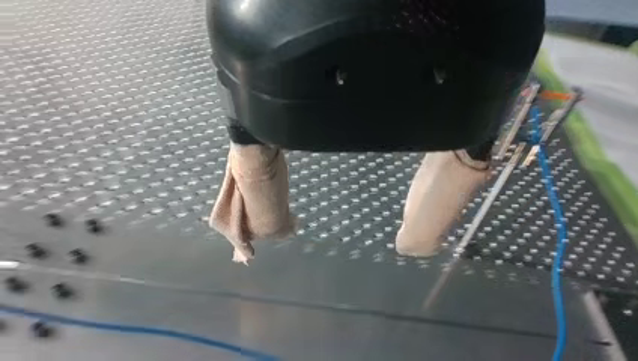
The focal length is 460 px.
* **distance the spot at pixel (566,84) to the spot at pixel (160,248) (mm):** 666
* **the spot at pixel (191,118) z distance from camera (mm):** 479
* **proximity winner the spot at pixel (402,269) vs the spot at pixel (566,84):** spot at pixel (402,269)
